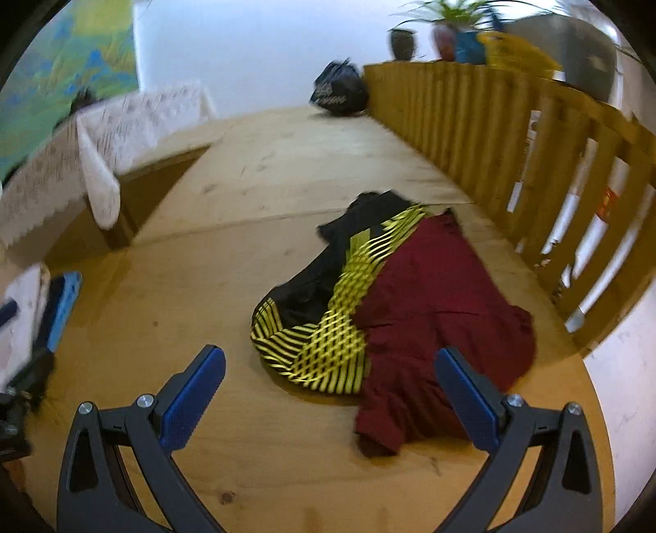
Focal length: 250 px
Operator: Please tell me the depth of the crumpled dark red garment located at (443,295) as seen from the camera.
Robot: Relative to the camera, the crumpled dark red garment located at (443,295) sits at a depth of 8.1 in.
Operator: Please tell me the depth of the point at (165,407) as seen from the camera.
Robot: Relative to the camera, the point at (165,407) sits at a depth of 2.4 in.
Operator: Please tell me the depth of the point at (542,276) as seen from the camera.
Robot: Relative to the camera, the point at (542,276) sits at a depth of 10.5 in.
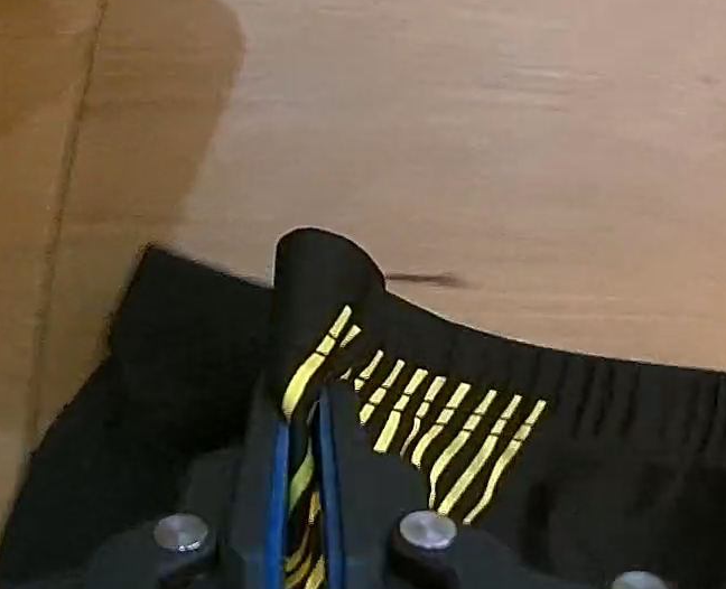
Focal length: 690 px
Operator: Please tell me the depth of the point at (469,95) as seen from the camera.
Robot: Relative to the camera, the point at (469,95) sits at a depth of 9.2 in.
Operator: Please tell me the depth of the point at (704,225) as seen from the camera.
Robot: Relative to the camera, the point at (704,225) sits at a depth of 9.5 in.
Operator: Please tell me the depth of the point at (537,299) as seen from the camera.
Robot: Relative to the camera, the point at (537,299) sits at a depth of 8.8 in.
